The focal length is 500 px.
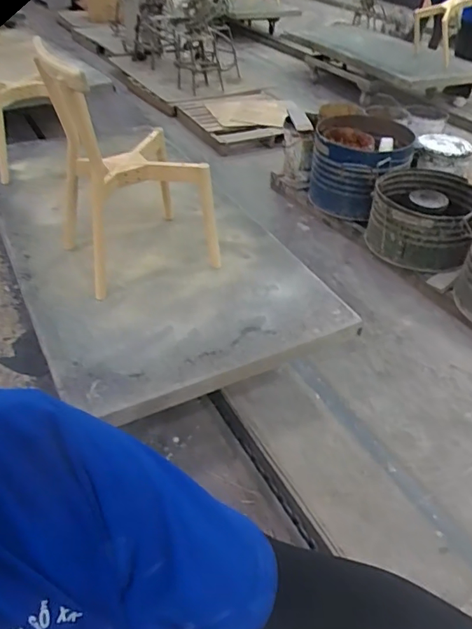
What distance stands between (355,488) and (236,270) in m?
0.88

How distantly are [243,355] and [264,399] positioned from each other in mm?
413

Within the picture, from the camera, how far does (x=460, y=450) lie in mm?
1842

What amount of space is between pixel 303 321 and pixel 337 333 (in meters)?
0.13

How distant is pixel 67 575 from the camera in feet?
0.83

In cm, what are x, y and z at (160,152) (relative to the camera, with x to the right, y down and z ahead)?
(-26.7, -57.4, 177.9)

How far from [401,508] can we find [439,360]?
0.77m

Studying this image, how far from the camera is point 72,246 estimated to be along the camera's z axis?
6.447 ft

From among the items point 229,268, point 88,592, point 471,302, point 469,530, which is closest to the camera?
point 88,592

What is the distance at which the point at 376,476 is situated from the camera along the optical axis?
1.75 meters

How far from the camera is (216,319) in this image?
171.2cm

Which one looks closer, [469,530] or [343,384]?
[469,530]

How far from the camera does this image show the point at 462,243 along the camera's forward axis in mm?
2276

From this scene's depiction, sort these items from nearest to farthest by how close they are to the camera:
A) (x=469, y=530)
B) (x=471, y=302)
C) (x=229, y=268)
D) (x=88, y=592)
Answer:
1. (x=88, y=592)
2. (x=469, y=530)
3. (x=229, y=268)
4. (x=471, y=302)

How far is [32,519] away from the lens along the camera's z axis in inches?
9.78

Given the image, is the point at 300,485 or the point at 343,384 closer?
the point at 300,485

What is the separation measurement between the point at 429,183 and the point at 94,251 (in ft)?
5.75

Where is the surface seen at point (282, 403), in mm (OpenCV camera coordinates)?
(181, 343, 1940)

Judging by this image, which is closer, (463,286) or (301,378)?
(301,378)

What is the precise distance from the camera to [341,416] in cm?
190.7

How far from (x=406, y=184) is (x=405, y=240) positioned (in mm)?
456

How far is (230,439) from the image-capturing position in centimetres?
174.4

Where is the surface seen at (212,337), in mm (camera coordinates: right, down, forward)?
(-78, 74, 1652)
